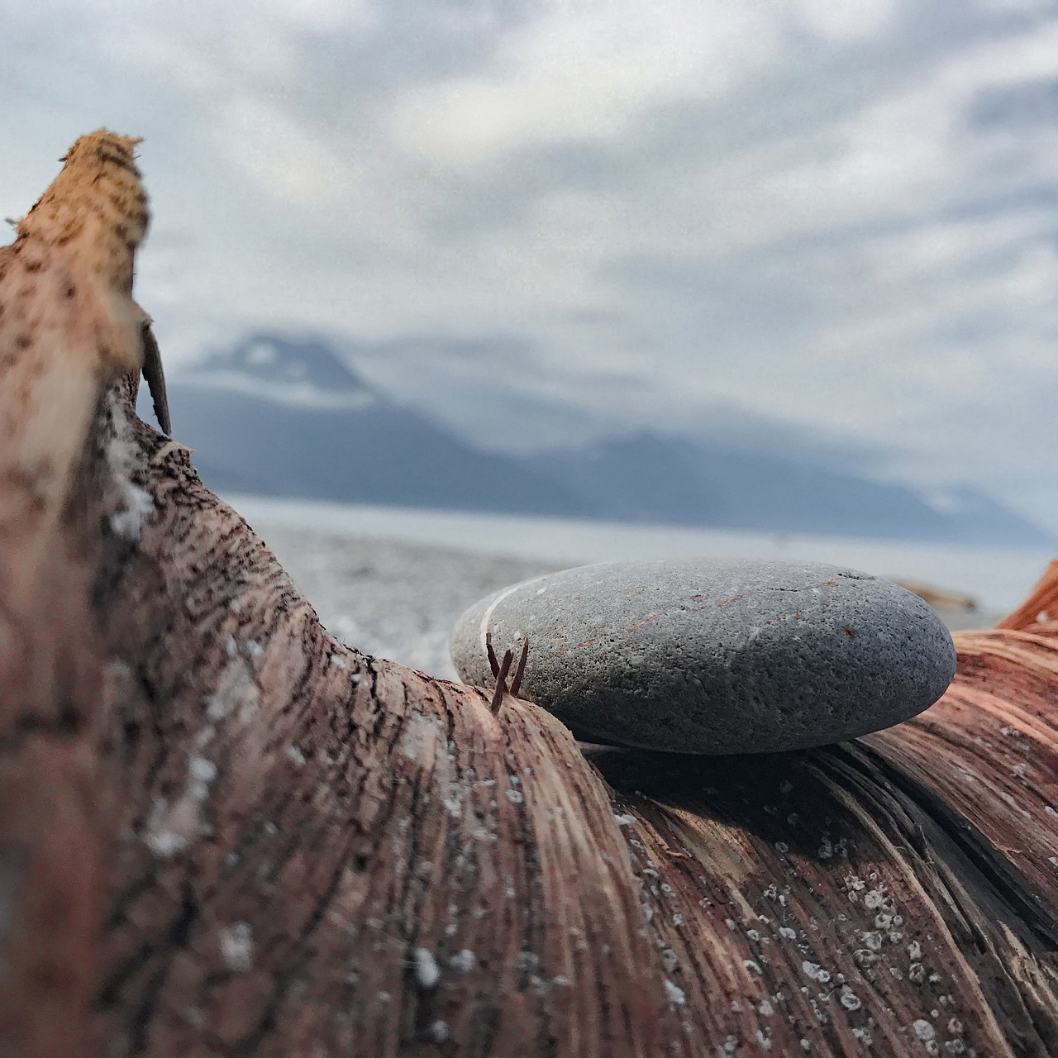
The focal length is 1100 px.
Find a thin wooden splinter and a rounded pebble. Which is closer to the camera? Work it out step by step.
Thin wooden splinter: at (155, 380), depth ≈ 16.7 cm
Rounded pebble: at (717, 652), depth ≈ 19.3 cm
Compare the depths: 16.7 < 19.3
Closer to the camera: thin wooden splinter
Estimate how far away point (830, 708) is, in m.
0.20
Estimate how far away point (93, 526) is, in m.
0.14
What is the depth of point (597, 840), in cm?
15.8
